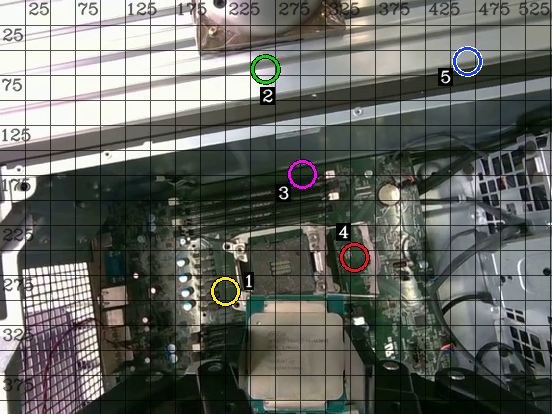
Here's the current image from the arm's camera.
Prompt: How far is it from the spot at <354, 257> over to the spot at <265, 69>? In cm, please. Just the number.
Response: 21.8

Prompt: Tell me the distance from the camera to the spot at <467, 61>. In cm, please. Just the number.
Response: 35.8

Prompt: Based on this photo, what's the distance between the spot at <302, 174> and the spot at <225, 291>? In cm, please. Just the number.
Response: 13.3

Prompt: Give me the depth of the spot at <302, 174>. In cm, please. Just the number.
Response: 33.1

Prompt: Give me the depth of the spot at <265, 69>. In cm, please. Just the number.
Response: 36.6

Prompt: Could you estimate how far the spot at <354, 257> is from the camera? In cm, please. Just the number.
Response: 32.5

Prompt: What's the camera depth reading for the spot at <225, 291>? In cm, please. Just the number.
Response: 32.5

